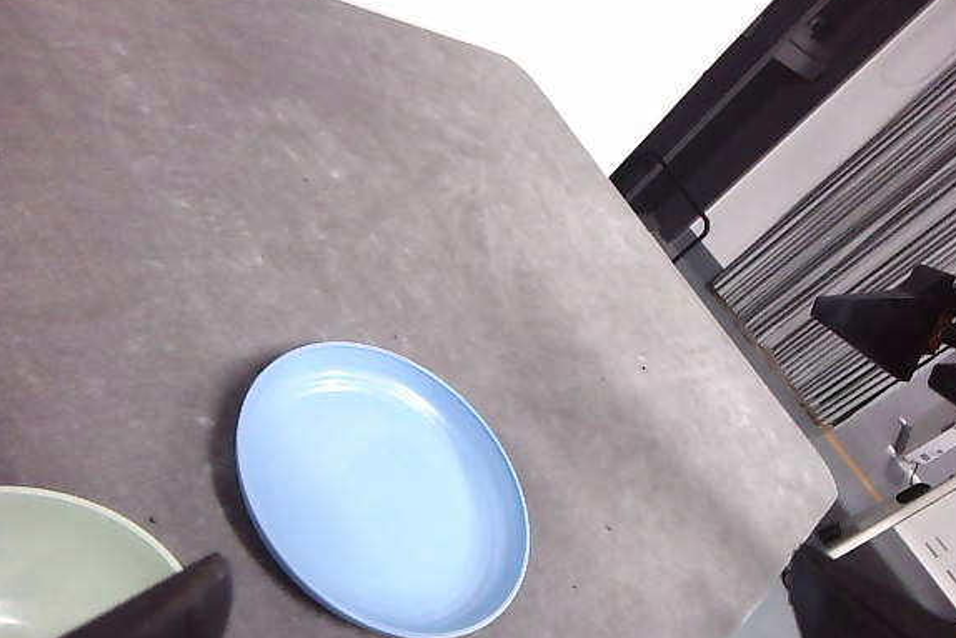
### If the camera pans left, does the green bowl at <55, 558> leave the frame later or earlier than whatever is at the centre right now?
Later

### Which half of the picture would contain the part of the green bowl at <55, 558>, right or left, after a flip that keeps the left and right edges where they are?
Left

